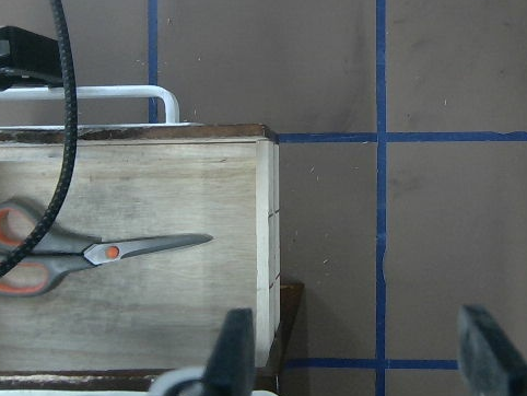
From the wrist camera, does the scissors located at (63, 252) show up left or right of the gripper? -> From what I can see, left.
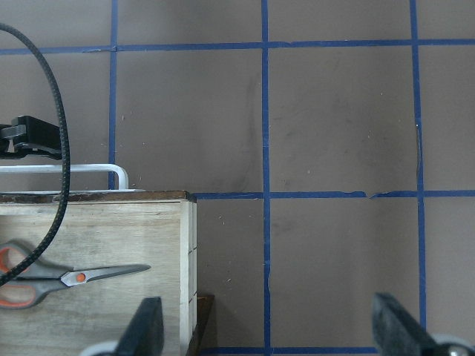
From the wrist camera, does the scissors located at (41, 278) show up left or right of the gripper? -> From what I can see, left.
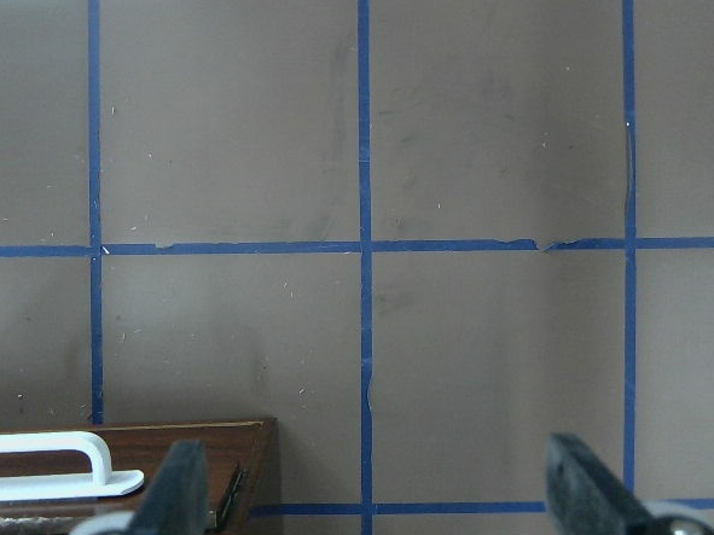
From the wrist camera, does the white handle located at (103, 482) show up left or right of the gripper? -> From what I can see, left.
